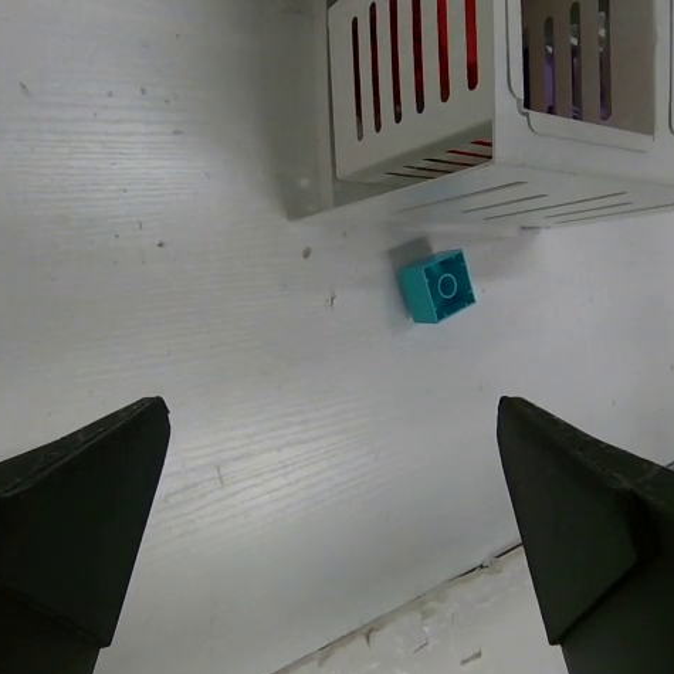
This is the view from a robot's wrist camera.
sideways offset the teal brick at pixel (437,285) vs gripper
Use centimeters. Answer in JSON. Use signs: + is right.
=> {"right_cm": 5.3}
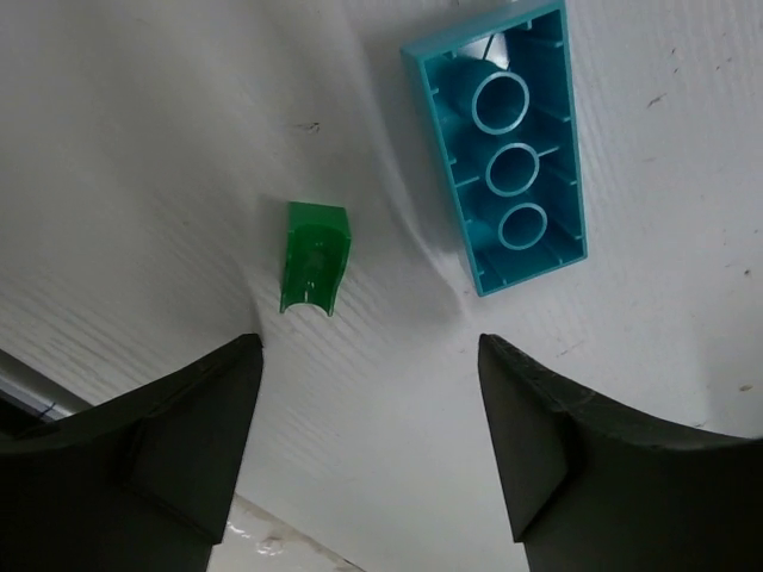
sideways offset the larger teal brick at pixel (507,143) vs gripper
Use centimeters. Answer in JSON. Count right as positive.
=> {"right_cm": 3.4}
